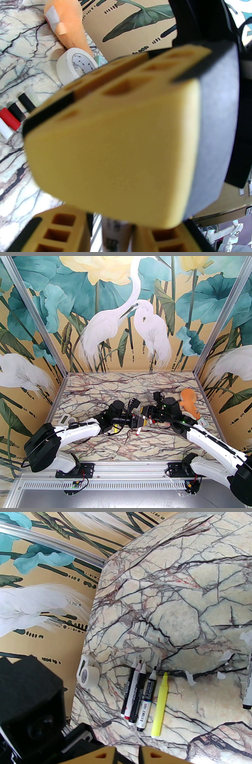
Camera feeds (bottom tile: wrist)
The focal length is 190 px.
From where this photo was taken, how far away is the yellow highlighter seen at x=159, y=705?
(a) 210 millimetres
(b) 466 millimetres
(c) 141 millimetres
(d) 312 millimetres

(d) 312 millimetres

Say the depth of the spot at x=207, y=731.
(a) 234 millimetres
(b) 822 millimetres
(c) 125 millimetres
(d) 438 millimetres

(a) 234 millimetres

How far would I have to move to get from the spot at x=32, y=590 to the yellow highlighter seen at x=159, y=705 in a straight line?
(a) 2977 millimetres
(b) 297 millimetres
(c) 1381 millimetres
(d) 641 millimetres

(d) 641 millimetres

Is the spot at x=32, y=590 nearer to the point the photo was taken from than the spot at x=52, y=687?
(a) No
(b) Yes

(a) No

Tell me the distance from the camera to the spot at x=26, y=604.
(a) 1373 millimetres
(b) 655 millimetres

(b) 655 millimetres

Farther one, the spot at x=21, y=703 or the spot at x=108, y=703?
(a) the spot at x=108, y=703
(b) the spot at x=21, y=703

(a) the spot at x=108, y=703

what depth is the spot at x=36, y=677 at
(a) 87 millimetres
(b) 159 millimetres

(a) 87 millimetres

